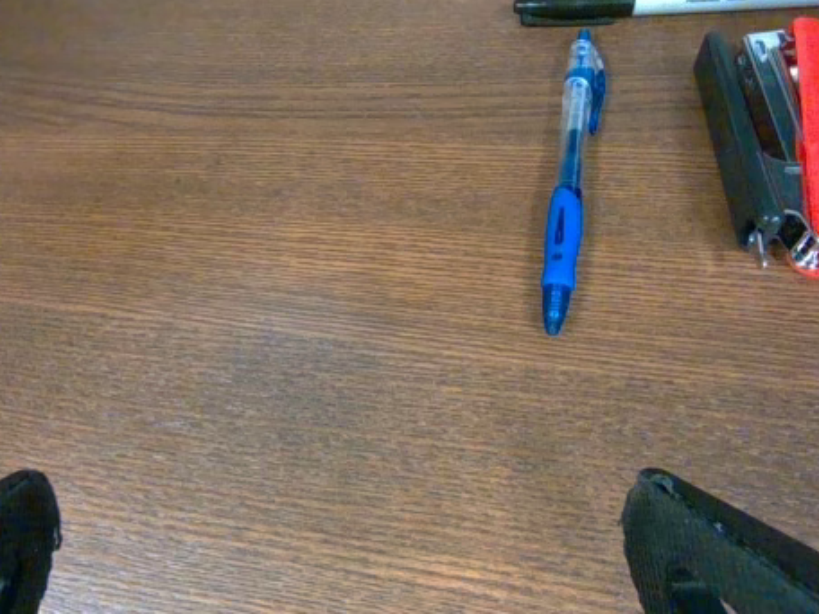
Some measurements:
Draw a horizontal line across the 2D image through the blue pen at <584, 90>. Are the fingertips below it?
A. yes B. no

A

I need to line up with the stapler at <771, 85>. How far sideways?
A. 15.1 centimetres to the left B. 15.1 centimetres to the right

B

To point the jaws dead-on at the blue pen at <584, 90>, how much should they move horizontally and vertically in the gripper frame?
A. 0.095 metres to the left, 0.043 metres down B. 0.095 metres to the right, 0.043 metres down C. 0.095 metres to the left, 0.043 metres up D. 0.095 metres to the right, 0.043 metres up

D

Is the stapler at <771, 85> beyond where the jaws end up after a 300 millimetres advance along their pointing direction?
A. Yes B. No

B

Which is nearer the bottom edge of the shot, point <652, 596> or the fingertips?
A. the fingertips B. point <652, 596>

B

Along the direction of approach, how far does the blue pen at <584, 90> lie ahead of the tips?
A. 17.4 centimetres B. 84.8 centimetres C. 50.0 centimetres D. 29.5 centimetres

A

